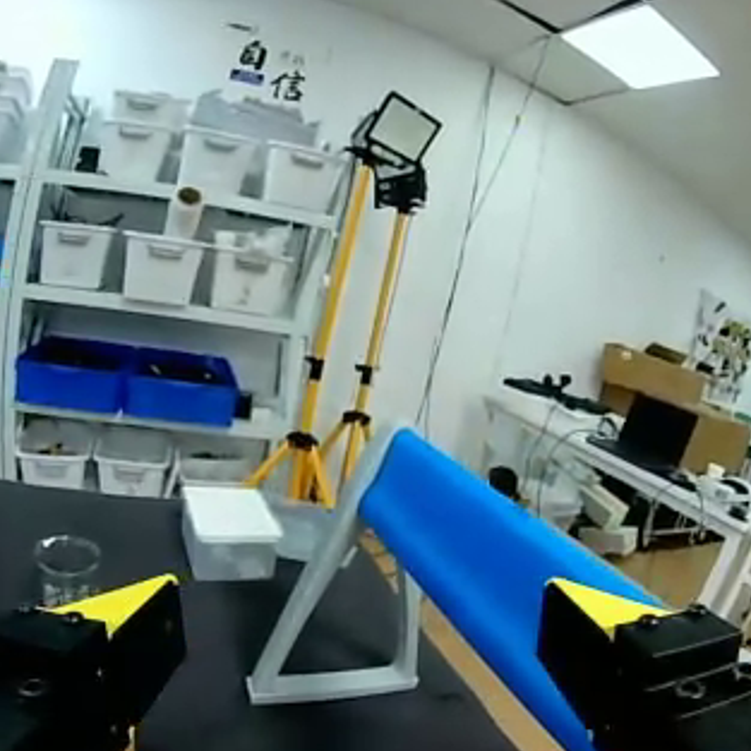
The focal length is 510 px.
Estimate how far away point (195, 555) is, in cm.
54.2
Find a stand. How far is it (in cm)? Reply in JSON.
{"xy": [466, 557], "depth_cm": 25.1}
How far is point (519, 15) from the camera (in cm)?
177.7
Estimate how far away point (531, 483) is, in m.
2.858
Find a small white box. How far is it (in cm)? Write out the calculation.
Position in the image: (229, 529)
Edge pixels: (182, 533), (281, 528)
Span in pixels = √((281 − 182)² + (533 − 528)²) = 99 px
Actual span ≈ 11.7 cm
Distance from the camera = focal length × actual span ÷ span in pixels = 510 × 11.7 ÷ 99 = 60.3 cm
